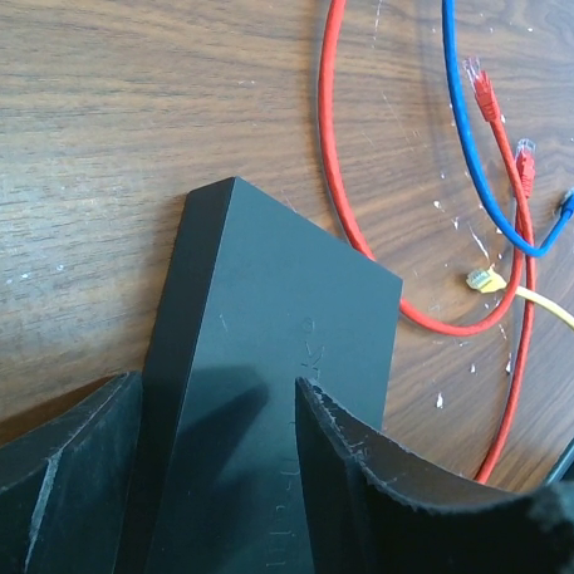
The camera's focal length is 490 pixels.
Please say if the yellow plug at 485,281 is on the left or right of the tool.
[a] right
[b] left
a
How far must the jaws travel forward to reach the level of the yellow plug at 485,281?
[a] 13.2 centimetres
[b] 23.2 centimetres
a
